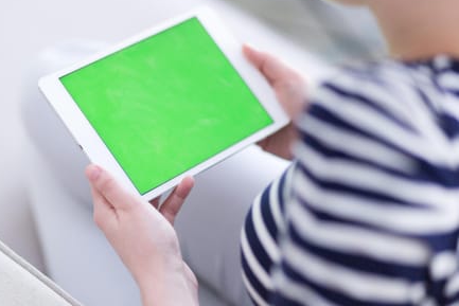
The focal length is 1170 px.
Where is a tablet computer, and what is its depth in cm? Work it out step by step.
Location: (164, 103)
Edge pixels: (60, 118), (270, 88)
Size in pixels = √((270 − 60)² + (118 − 88)²) = 212 px
Physical size ≈ 18.0 cm
Depth = focal length × physical size / size in pixels = 1170 × 18.0 / 212 = 99.3 cm
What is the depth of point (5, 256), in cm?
89.8
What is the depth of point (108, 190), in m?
0.902
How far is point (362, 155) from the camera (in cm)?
70.1
